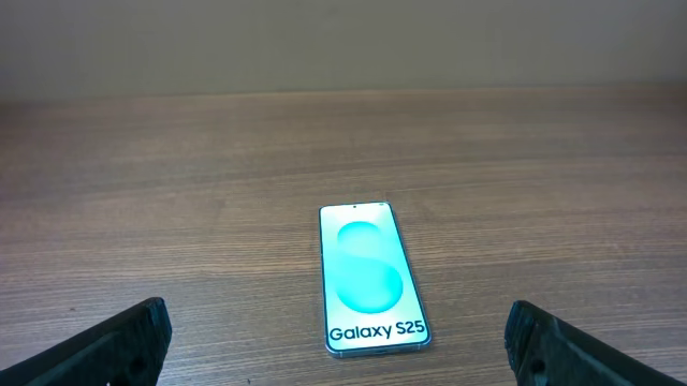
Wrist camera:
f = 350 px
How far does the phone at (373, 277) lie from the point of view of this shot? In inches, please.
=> Somewhere near 10 in.
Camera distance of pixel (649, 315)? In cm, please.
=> 25 cm or so.
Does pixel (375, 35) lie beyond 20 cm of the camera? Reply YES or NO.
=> YES
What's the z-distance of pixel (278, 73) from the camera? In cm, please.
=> It's roughly 56 cm from the lens.
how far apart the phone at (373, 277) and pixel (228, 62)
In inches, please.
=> approx 17 in
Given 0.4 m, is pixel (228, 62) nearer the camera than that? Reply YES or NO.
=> NO
